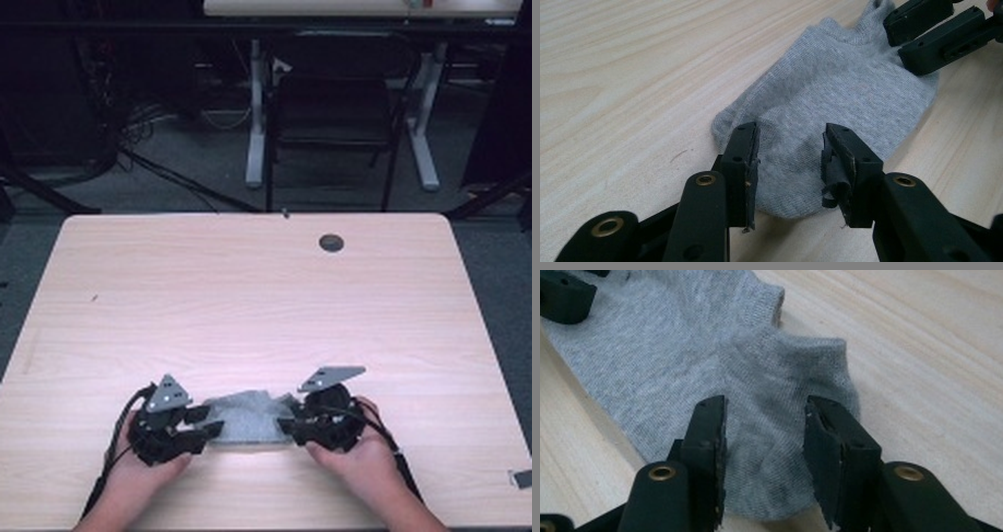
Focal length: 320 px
> From where this photo was taken, how far away is the sock at (677,329)?
A) 23.3 centimetres B) 13.3 centimetres C) 41.1 centimetres D) 72.2 centimetres
B
> depth of pixel (695,414)
A) 3.2 centimetres B) 8.1 centimetres C) 13.0 centimetres D) 5.1 centimetres
B
> Range to pixel (971,381)?
A) 12.5 centimetres B) 8.5 centimetres C) 18.5 centimetres D) 5.8 centimetres
A
> distance from camera to pixel (782,486)?
A) 9.3 centimetres B) 16.2 centimetres
A
> Which one's nearer, pixel (1002,307) or pixel (980,449)?
A) pixel (980,449) B) pixel (1002,307)
A
> Please tell me the depth of pixel (960,491) as seen from the camera.
A) 7.8 centimetres B) 11.0 centimetres
B
> How far does pixel (946,458) lie from the point of view of this shot?
A) 24.4 centimetres B) 11.4 centimetres C) 52.2 centimetres D) 111.7 centimetres
B
